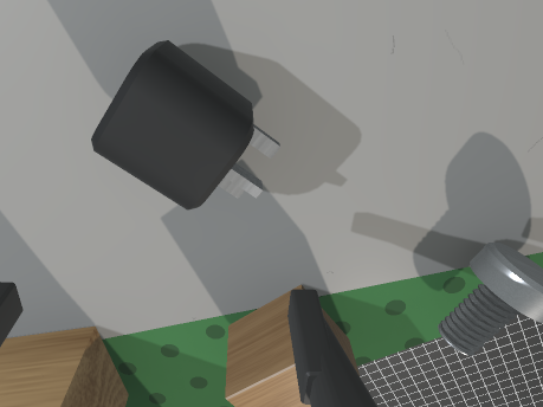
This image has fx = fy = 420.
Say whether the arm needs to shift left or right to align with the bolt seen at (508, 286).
Confirmed: right.
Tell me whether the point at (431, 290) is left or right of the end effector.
Right, I think.
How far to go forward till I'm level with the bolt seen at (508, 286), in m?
0.058 m ahead.
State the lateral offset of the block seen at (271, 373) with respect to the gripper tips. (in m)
Something like 0.035 m right.
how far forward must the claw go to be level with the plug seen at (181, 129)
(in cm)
Approximately 5.0 cm.
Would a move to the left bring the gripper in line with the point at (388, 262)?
no
